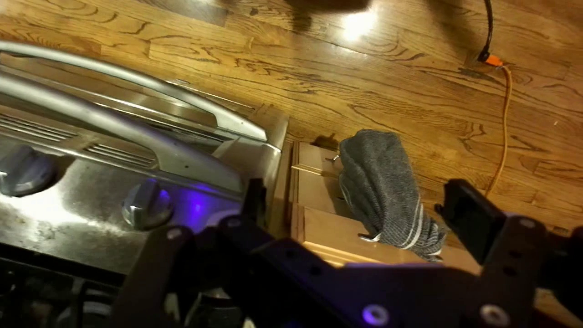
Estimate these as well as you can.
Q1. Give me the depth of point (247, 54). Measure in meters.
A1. 1.180 m

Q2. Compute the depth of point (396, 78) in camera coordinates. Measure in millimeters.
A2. 1195 mm

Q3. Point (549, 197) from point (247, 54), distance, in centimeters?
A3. 129.6 cm

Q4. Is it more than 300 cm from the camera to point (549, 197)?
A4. No

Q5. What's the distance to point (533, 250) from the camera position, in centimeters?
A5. 9.6 cm

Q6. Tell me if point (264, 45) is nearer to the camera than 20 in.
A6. No

